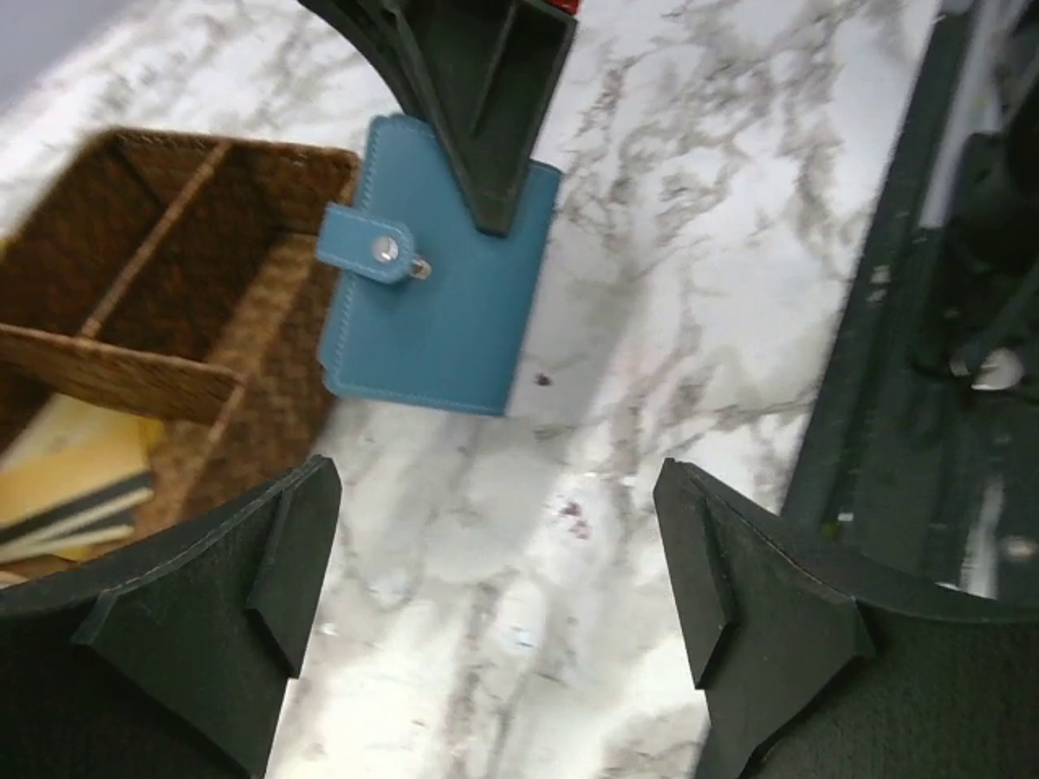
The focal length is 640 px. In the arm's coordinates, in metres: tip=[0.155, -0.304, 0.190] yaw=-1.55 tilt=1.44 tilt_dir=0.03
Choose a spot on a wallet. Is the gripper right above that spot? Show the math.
Wallet: pixel (427, 317)
Where the gripper would land: (546, 637)
Offset right in the image ≈ -0.034 m
Offset up in the image ≈ 0.091 m
Image right, in the arm's axes = (cos(yaw), sin(yaw)) = (cos(-1.55), sin(-1.55)) = (0.021, -1.000)
Image up, in the arm's axes = (-sin(yaw), cos(yaw)) = (1.000, 0.021)
Move = offset right * image right + offset up * image up = -0.034 * (0.021, -1.000) + 0.091 * (1.000, 0.021) = (0.090, 0.036) m
Goal = tip + move = (0.155, -0.304) + (0.090, 0.036) = (0.245, -0.268) m
Distance to move = sqrt(0.090^2 + 0.036^2) = 0.097 m
Lined up (within 0.02 m)? 0.097 >= 0.02, so no
